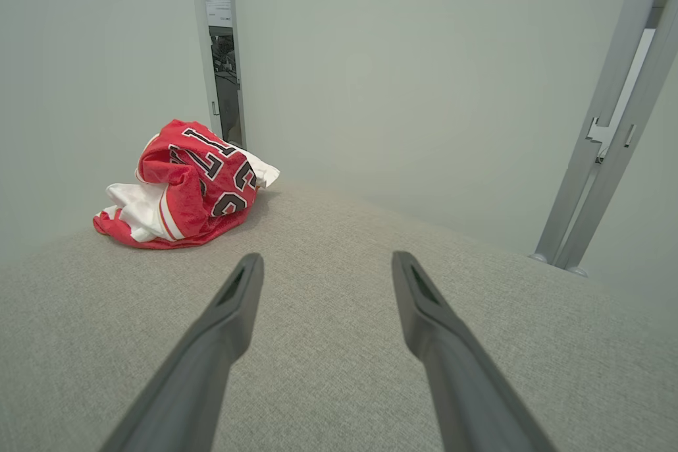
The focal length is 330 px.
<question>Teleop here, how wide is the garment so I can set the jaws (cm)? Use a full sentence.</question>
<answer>The garment measures 13 centimeters across.</answer>
